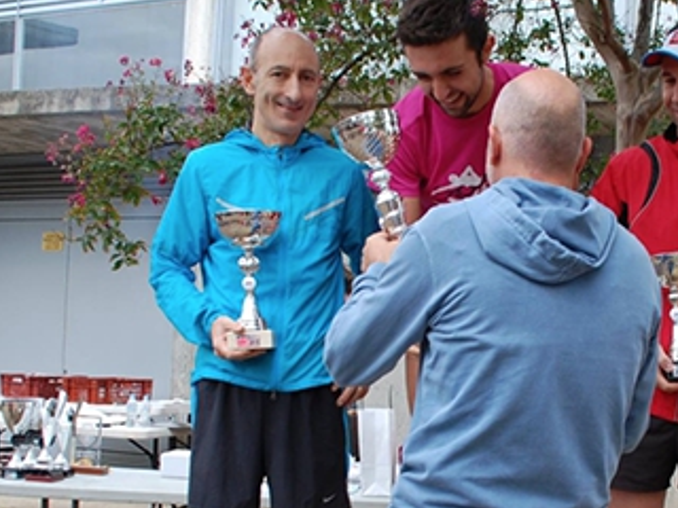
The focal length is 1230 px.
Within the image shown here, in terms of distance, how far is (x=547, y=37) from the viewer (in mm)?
6180

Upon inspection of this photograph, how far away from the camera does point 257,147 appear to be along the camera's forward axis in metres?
3.34

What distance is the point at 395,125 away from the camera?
3.14 m

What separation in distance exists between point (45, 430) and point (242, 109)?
2.81m

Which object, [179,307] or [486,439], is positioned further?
[179,307]

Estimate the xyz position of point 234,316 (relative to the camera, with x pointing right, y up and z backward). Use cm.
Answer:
(-27, -16, -322)

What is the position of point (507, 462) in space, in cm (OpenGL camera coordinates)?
(30, -37, -218)

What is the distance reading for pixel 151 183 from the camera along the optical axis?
10.7 m

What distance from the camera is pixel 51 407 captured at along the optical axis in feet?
25.6

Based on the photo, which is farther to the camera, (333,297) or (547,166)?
(333,297)

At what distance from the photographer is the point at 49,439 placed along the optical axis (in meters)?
7.73

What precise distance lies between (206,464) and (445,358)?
118 centimetres

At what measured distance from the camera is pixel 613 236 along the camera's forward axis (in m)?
2.30

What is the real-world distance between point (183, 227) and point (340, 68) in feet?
8.92

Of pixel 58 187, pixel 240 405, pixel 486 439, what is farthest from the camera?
pixel 58 187

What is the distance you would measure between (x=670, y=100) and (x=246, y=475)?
4.77 feet

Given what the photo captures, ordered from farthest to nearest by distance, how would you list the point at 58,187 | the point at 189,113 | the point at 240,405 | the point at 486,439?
the point at 58,187, the point at 189,113, the point at 240,405, the point at 486,439

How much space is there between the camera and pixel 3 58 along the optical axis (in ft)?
40.0

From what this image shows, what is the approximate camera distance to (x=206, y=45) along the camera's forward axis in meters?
10.8

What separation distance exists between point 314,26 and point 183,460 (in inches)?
123

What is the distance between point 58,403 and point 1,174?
17.5ft

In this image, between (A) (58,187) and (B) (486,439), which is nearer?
(B) (486,439)

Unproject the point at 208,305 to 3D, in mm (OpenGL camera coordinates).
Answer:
(-329, -132, -3212)
